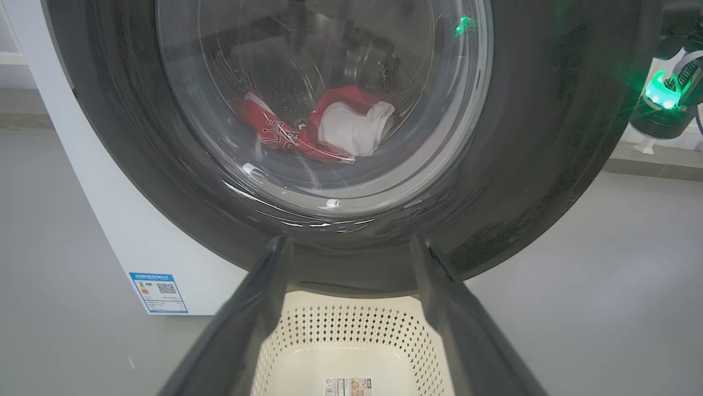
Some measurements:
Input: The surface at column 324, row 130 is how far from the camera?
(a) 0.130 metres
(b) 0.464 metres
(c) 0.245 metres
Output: b
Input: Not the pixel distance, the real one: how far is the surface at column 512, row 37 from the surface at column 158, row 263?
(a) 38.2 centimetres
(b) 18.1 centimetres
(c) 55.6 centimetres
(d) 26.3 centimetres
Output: c
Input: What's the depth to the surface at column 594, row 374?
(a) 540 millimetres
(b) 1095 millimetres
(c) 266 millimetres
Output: a
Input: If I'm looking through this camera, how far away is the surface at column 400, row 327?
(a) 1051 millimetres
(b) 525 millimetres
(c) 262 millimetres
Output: b
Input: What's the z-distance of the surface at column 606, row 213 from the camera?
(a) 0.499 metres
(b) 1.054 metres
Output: b
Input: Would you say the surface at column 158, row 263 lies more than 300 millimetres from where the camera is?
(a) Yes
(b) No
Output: a
